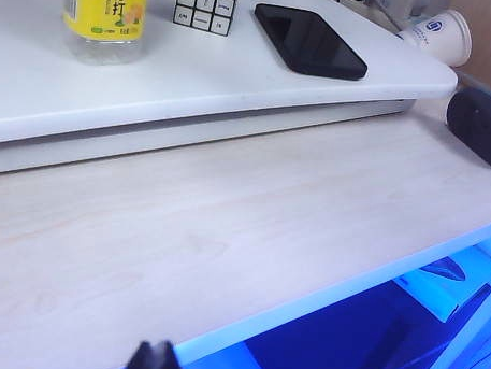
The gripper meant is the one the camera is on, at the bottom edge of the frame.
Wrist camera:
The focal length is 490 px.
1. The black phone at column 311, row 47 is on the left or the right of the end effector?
right
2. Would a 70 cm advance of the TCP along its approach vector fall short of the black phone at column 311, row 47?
no
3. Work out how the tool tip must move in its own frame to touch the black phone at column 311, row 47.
11.0 cm right, 5.9 cm down, 42.2 cm forward
